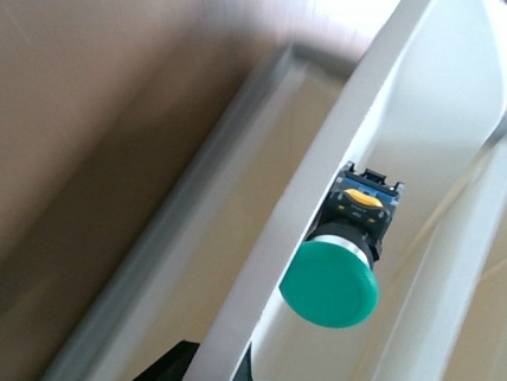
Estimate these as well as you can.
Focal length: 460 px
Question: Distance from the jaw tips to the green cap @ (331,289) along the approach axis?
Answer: 0.7 cm

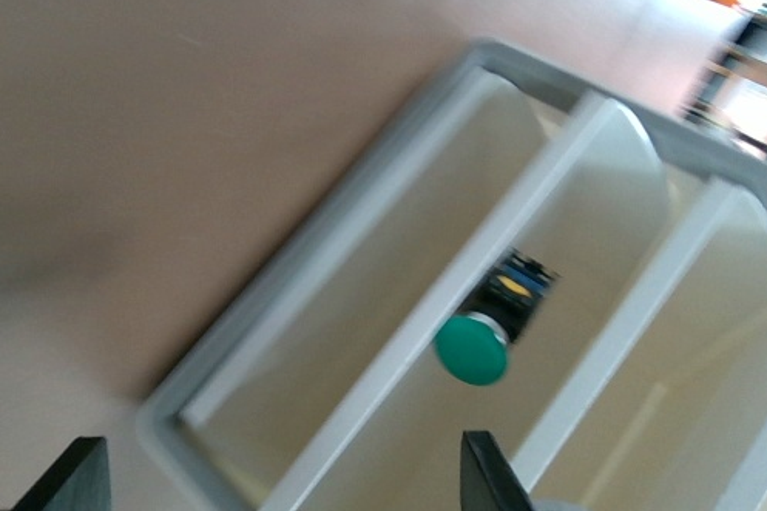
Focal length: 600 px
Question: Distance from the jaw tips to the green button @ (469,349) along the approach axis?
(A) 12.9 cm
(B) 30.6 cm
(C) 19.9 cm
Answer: (A) 12.9 cm

